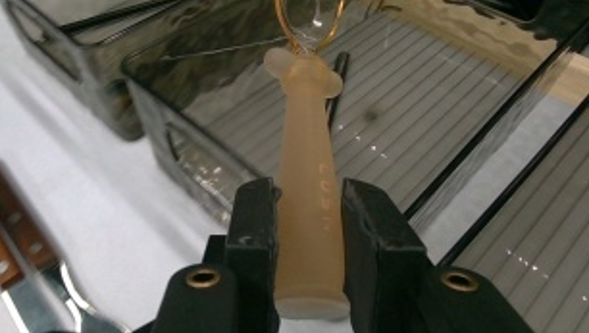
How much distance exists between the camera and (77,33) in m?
0.341

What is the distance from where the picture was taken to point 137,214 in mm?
238

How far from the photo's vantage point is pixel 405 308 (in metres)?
0.072

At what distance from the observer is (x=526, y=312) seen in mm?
212

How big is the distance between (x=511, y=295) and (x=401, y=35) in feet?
0.726

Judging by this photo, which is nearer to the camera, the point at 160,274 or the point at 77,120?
the point at 160,274

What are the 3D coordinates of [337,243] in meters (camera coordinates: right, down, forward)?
(0.009, 0.016, 0.087)

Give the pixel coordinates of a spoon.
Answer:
(307, 181)

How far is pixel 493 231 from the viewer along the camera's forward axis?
239 millimetres

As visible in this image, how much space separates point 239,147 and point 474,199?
146mm

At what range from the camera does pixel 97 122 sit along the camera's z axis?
0.283m

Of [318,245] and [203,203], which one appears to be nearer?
[318,245]

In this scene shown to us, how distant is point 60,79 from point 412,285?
305 mm

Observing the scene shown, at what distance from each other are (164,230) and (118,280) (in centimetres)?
3.6

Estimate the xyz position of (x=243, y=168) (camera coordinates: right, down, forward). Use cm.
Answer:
(-2.0, 0.1, 16.5)

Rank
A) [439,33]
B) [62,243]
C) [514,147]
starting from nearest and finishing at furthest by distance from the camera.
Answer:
[62,243]
[514,147]
[439,33]

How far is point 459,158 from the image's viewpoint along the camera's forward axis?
0.569 ft

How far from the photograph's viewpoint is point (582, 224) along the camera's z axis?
245mm
